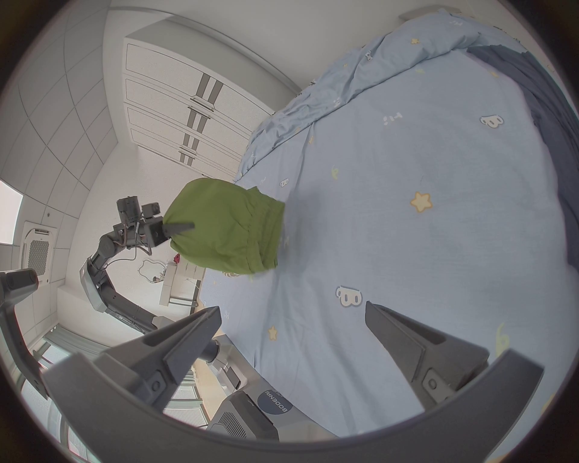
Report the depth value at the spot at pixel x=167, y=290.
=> 94.9 in.
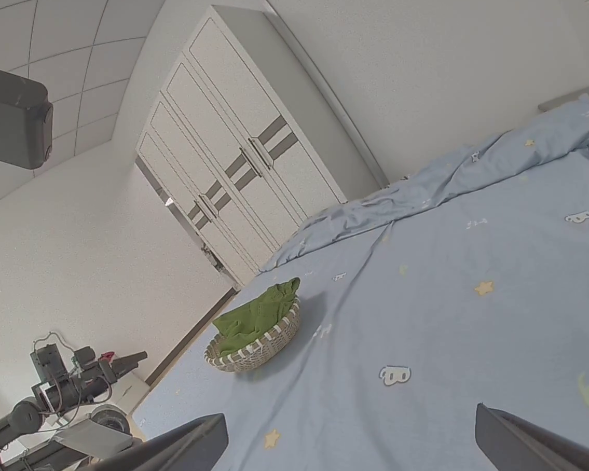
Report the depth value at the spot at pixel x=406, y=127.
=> 65.8 in.
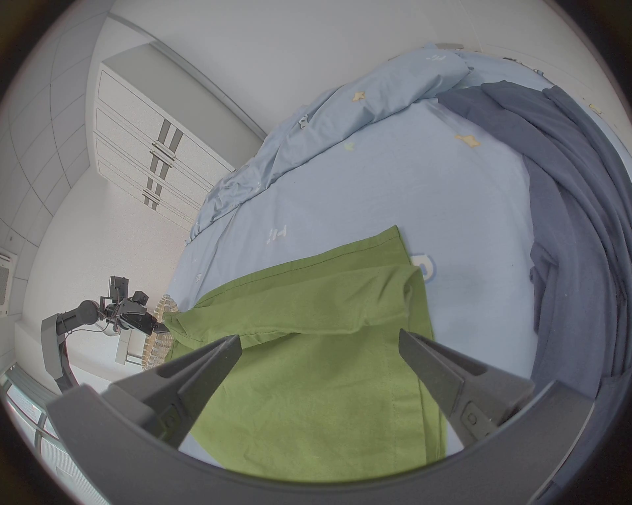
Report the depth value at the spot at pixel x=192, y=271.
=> 24.1 in.
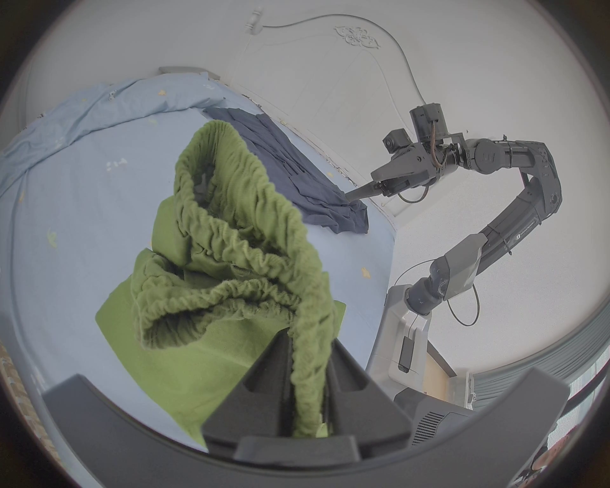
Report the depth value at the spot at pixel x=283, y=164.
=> 18.8 in.
